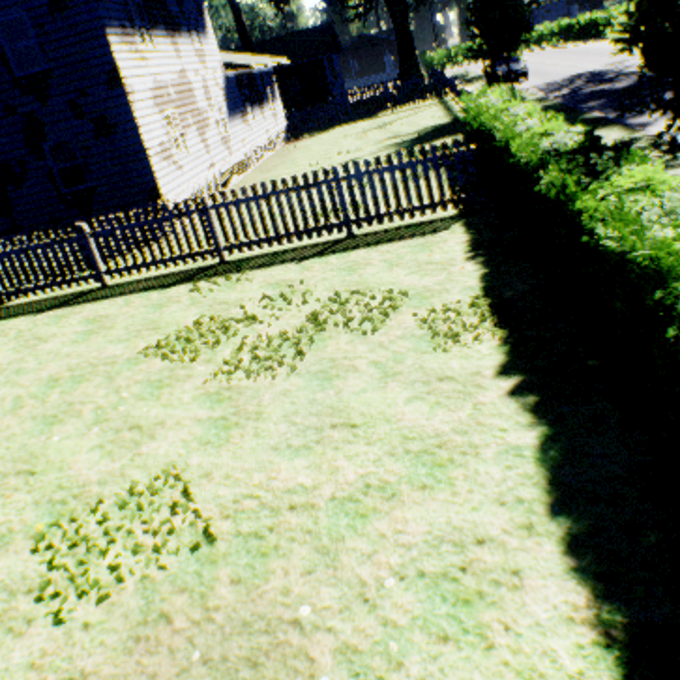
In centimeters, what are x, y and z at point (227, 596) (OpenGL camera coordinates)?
(-90, -201, -508)

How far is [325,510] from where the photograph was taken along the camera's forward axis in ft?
18.6

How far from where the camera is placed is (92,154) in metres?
17.3

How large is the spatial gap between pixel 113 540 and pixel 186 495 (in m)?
0.76

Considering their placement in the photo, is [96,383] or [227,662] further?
[96,383]

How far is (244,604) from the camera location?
4.97 m

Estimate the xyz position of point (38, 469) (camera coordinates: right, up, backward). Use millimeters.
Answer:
(-3691, -1536, -7584)

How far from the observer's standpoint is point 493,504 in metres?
5.23

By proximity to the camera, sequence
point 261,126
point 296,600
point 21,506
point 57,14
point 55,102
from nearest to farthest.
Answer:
1. point 296,600
2. point 21,506
3. point 57,14
4. point 55,102
5. point 261,126

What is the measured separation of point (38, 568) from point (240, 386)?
3.11 meters

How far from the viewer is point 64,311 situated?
44.4ft

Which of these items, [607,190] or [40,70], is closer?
[607,190]

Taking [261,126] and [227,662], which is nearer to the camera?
[227,662]

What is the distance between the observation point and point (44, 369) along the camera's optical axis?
1057cm

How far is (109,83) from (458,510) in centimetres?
1601

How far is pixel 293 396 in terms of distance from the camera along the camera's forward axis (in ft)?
25.1

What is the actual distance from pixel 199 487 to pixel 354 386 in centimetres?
217

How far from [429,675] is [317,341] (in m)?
5.31

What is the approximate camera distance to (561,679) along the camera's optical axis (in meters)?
3.88

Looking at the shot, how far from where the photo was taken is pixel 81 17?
613 inches

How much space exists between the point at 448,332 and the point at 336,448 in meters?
2.55

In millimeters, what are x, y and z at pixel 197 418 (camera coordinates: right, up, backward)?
(-1798, -952, -7740)

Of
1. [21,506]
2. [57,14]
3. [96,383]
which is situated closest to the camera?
[21,506]
